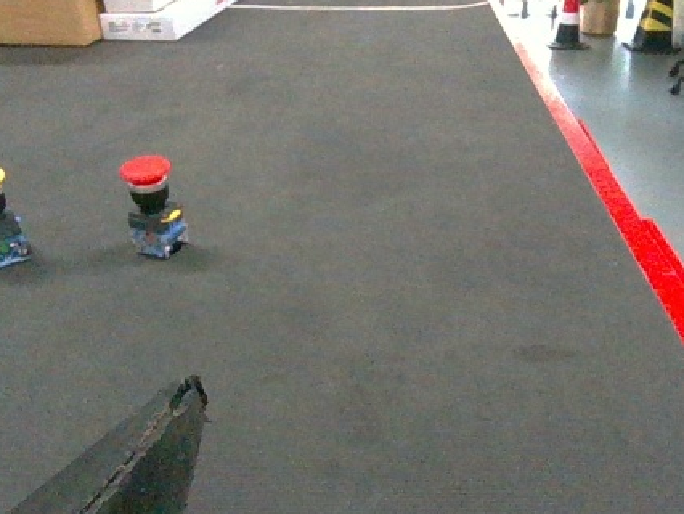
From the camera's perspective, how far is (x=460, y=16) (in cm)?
134.7

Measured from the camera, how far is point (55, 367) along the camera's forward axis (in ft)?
1.467

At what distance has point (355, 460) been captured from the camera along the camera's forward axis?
0.366 m

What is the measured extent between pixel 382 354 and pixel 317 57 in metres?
0.784

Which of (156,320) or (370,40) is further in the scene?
(370,40)

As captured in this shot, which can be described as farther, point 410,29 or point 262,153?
point 410,29

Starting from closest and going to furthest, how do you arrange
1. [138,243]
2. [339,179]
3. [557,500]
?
1. [557,500]
2. [138,243]
3. [339,179]

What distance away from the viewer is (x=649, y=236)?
0.563 meters

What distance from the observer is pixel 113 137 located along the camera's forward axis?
0.814 metres

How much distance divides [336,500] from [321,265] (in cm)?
23.0

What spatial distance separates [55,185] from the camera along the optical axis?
696mm

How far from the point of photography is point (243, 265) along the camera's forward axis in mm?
544

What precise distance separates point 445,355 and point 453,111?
0.509 m

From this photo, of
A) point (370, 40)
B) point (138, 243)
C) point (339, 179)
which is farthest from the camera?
point (370, 40)

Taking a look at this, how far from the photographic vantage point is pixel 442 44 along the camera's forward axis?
1.148 meters

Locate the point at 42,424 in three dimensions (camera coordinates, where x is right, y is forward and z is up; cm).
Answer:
(-17.7, 40.3, -10.0)

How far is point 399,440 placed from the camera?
375 millimetres

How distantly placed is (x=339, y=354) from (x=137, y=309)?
0.163 m

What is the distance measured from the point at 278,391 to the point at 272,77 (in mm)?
702

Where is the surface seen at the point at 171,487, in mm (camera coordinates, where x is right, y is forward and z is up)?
(-23, 92, -32)

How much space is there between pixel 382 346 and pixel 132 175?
24.0 cm

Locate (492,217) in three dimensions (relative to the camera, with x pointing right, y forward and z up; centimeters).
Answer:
(14.4, 60.7, 3.7)

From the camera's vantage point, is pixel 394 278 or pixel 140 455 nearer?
pixel 140 455
